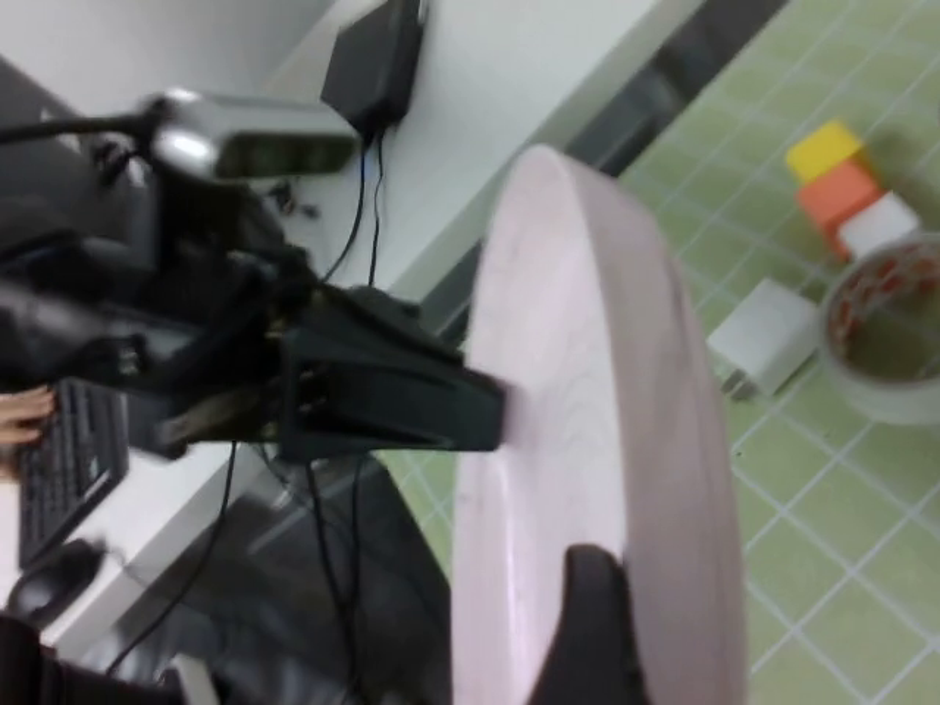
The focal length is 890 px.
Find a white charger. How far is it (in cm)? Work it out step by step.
Location: (771, 335)
Opposite edges: (732, 312), (795, 372)
Size in the image = sqrt((795 - 732)**2 + (372 - 312)**2) = 87 px
Actual size ~ 4.7 cm
Depth = focal length * actual size / size in the image = 890 * 4.7 / 87 = 48.1 cm
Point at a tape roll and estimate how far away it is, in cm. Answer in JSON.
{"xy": [889, 331], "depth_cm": 46.8}
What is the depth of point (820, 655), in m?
0.41
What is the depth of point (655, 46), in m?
0.73
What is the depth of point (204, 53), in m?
1.26
